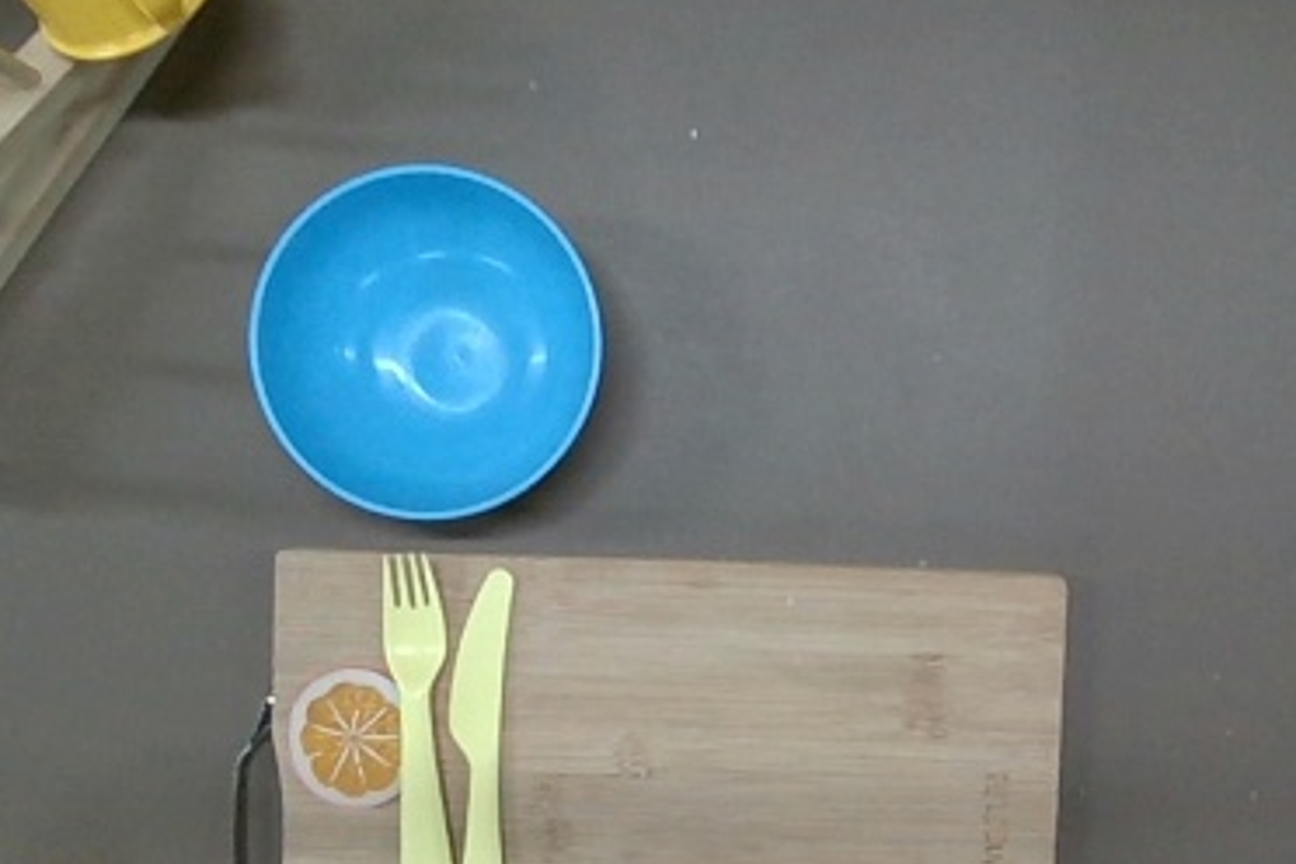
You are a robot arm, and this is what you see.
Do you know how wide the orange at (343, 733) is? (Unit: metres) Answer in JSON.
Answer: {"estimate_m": 0.047}
